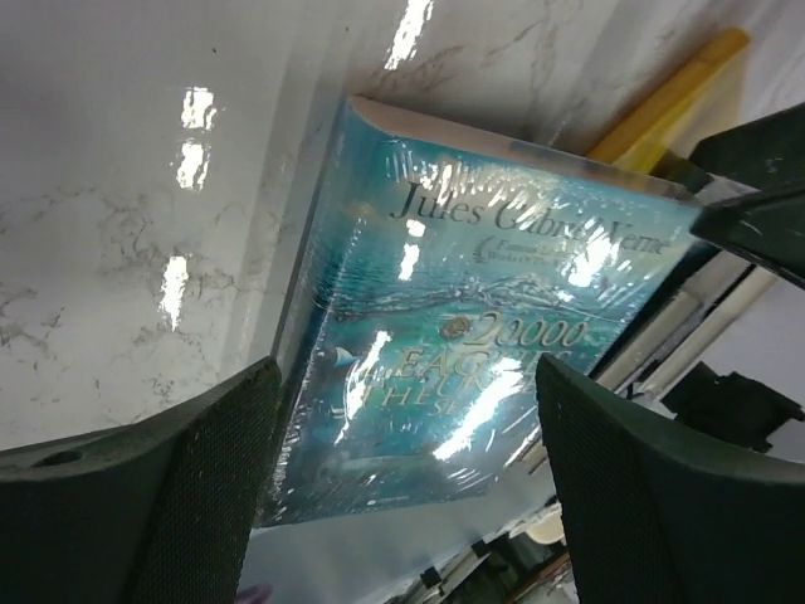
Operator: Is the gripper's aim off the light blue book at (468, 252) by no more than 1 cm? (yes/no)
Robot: no
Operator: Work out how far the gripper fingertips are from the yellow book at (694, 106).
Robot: 18.7 cm
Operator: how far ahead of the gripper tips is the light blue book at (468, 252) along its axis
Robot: 3.9 cm
